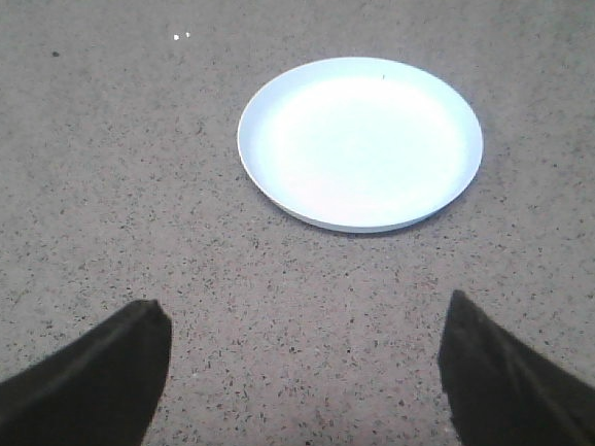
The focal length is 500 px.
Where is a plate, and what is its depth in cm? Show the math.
Position in the image: (357, 143)
Edge pixels: (238, 145), (482, 145)
Apparent span = 482 - 238 = 244 px
Actual span ≈ 18.0 cm
Distance from the camera = focal length * actual span / apparent span = 500 * 18.0 / 244 = 36.9 cm
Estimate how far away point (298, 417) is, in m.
0.275
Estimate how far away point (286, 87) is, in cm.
42.4
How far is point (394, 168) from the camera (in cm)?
38.5
